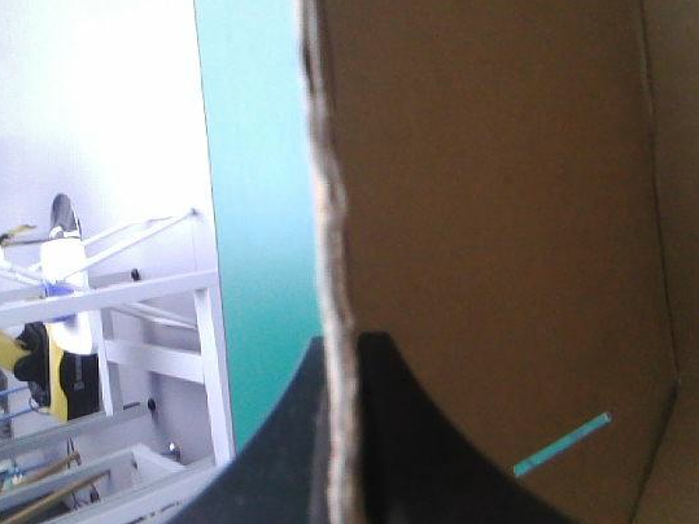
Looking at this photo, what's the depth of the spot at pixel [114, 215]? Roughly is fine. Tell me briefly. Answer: Maybe 2.5 m.
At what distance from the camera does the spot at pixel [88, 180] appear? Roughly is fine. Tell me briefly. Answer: Roughly 2.6 m from the viewpoint.
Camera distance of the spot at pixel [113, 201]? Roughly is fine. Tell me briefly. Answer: Somewhere near 2.5 m.
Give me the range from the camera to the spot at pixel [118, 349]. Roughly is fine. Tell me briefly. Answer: 2.4 m.
